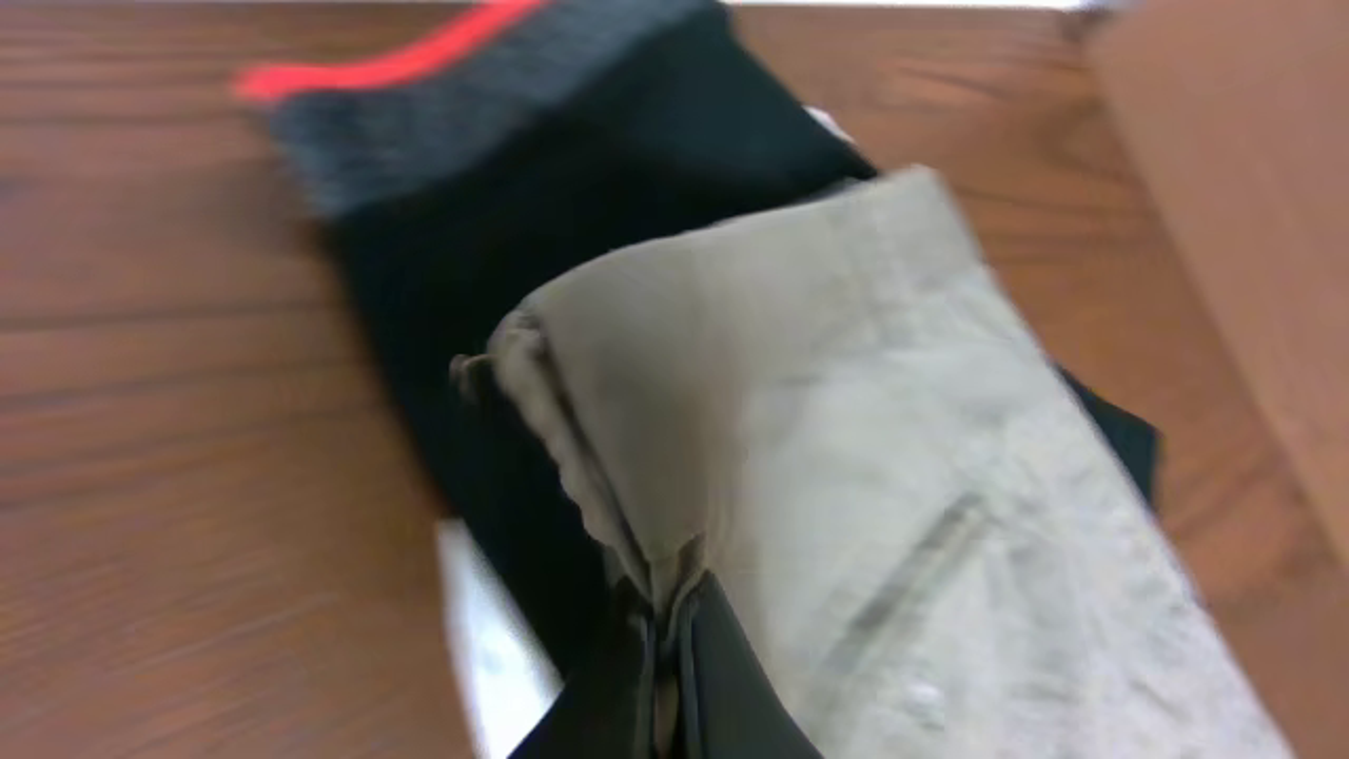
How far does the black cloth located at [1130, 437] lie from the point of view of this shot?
Seen from the camera, the black cloth located at [1130, 437] lies at a depth of 31.8 cm.
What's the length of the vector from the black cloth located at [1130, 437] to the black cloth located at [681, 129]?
Measured in 3D, the distance from the black cloth located at [1130, 437] to the black cloth located at [681, 129] is 25.1 cm.
